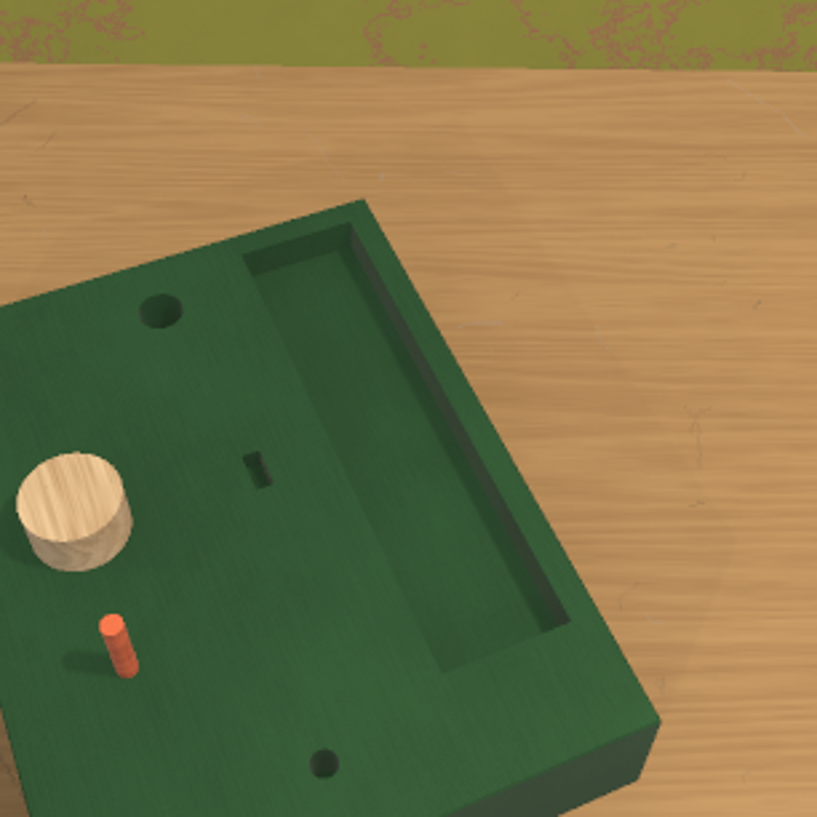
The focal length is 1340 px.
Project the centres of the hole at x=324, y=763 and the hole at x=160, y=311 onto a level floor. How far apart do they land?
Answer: 13.3cm.
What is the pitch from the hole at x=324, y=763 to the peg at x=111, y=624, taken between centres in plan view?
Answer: 4.9cm.
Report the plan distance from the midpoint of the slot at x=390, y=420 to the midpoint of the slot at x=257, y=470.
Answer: 3.6cm.
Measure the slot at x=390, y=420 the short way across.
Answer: 3.2cm.
